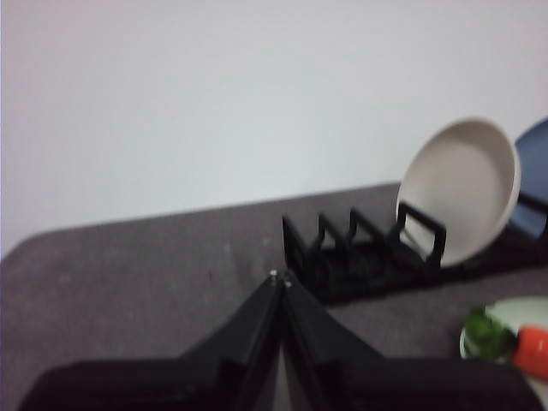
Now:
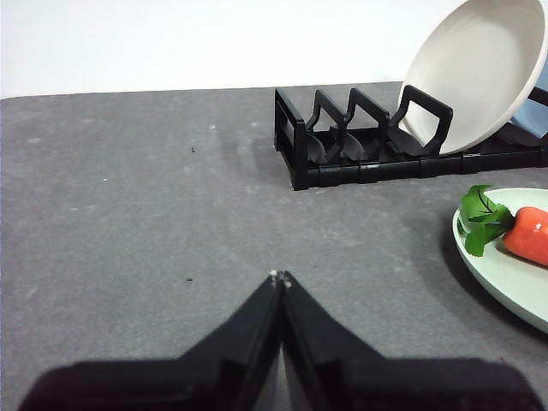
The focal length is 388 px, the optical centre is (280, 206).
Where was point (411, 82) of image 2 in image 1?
[405, 197]
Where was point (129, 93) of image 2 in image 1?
[151, 218]
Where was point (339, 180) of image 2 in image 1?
[349, 298]
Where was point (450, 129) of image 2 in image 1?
[448, 240]
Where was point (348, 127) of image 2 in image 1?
[353, 241]
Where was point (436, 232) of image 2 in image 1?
[445, 351]
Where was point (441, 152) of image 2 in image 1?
[442, 265]
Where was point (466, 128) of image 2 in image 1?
[463, 238]
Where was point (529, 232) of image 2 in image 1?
[534, 352]
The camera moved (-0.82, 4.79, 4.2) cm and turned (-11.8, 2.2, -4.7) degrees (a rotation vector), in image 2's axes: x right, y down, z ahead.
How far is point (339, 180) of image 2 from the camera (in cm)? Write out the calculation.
In image 1: (349, 298)
Lens distortion: small
Without the rotation = (349, 298) rotated by (11.8, -2.2, 4.7) degrees = (328, 221)
Disparity in y = 221 - 180 = 41 px
Pixels from centre = 221 - 206 = 15 px
Depth = (focal length * move down - pixels from centre * move ahead) / disparity = (388 * 4.79 - 15 * 4.2) / 41 = (1858.52 - 63) / 41 = 1795.52 / 41 = 43.8 cm
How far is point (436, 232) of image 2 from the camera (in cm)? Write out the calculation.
In image 1: (445, 351)
Lens distortion: small
Without the rotation = (445, 351) rotated by (11.8, -2.2, 4.7) degrees = (411, 275)
Disparity in y = 275 - 232 = 43 px
Pixels from centre = 275 - 206 = 69 px
Depth = (focal length * move down - pixels from centre * move ahead) / disparity = (388 * 4.79 - 69 * 4.2) / 43 = (1858.52 - 289.8) / 43 = 1568.72 / 43 = 36.5 cm
